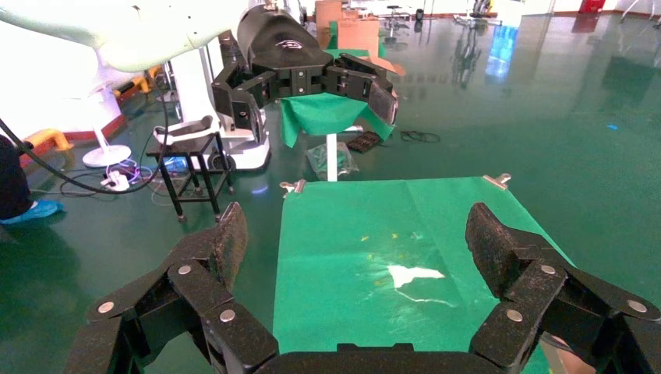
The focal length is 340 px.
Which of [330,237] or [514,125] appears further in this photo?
[514,125]

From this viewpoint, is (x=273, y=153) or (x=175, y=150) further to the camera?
(x=273, y=153)

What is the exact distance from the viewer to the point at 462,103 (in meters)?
3.255

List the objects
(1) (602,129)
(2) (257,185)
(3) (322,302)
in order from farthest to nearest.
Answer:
(1) (602,129)
(2) (257,185)
(3) (322,302)

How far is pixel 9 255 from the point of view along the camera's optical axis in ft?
5.153

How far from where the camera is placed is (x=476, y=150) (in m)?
2.481

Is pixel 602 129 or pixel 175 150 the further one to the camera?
pixel 602 129

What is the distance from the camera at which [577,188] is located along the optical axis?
206.2cm

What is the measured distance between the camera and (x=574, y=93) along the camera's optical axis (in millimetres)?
3405

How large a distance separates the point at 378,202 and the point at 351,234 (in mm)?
132

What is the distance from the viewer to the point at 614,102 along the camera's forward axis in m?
3.170

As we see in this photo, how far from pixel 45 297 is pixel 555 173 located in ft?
9.206

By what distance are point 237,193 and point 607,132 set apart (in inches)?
112.70

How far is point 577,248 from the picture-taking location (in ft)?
5.358

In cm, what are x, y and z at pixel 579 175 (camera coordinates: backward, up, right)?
(-216.9, 9.7, 158.7)

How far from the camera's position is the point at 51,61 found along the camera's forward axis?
2.202 meters

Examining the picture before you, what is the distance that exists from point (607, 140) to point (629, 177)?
554mm

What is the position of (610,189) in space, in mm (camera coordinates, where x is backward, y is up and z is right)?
(-2028, 6, 1673)

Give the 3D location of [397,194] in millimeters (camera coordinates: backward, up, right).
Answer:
(-855, -9, 161)

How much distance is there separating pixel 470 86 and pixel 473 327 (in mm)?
3602

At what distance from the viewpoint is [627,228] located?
1736 mm

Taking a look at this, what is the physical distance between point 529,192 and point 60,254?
2520 mm

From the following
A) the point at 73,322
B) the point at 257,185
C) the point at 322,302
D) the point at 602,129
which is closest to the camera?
the point at 322,302
